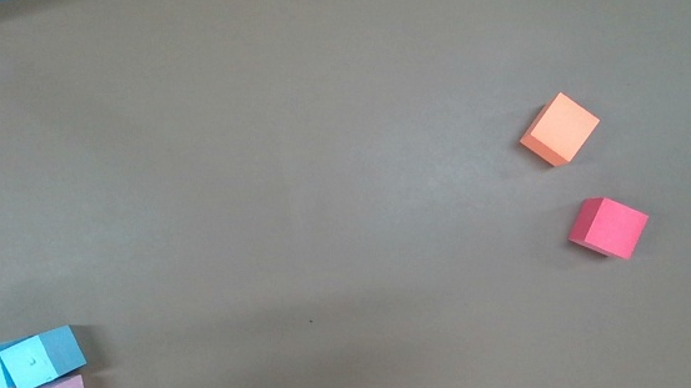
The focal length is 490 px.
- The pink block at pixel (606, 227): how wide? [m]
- 0.078 m.
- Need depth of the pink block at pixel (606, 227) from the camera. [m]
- 0.600 m.
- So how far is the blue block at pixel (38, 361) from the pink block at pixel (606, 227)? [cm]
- 74.8 cm.
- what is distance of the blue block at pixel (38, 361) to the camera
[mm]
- 623 mm.
